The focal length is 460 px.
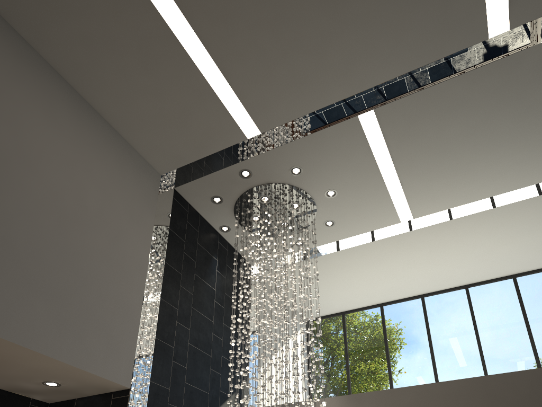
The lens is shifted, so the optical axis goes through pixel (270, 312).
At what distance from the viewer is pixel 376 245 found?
315 inches

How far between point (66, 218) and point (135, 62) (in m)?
1.87

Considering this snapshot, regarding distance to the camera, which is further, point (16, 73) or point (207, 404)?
point (207, 404)

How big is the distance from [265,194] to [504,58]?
3.37 metres

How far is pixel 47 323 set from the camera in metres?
4.28

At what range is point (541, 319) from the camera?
8.33 metres

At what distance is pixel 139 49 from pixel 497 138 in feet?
14.7

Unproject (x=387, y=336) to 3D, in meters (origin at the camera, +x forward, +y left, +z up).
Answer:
(9.56, -2.45, -0.49)

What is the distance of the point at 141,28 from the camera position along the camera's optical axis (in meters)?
4.65

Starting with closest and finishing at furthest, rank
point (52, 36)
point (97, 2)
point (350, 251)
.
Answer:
1. point (97, 2)
2. point (52, 36)
3. point (350, 251)

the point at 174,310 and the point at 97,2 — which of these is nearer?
the point at 97,2

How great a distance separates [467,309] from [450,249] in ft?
5.09

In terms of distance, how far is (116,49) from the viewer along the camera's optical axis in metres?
4.84

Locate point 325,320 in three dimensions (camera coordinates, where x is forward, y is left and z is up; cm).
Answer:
(1043, -124, -16)

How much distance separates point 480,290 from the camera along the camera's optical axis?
357 inches

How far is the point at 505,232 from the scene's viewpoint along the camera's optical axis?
7.69 meters

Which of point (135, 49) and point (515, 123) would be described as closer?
point (135, 49)

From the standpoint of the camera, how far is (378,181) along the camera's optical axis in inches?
260

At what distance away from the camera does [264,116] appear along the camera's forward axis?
561 cm

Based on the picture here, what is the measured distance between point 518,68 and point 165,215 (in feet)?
15.1

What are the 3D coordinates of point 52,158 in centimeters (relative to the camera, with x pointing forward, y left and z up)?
(475, 227, 161)

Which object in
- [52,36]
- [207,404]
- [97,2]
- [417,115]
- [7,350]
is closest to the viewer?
[7,350]

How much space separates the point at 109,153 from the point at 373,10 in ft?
10.9
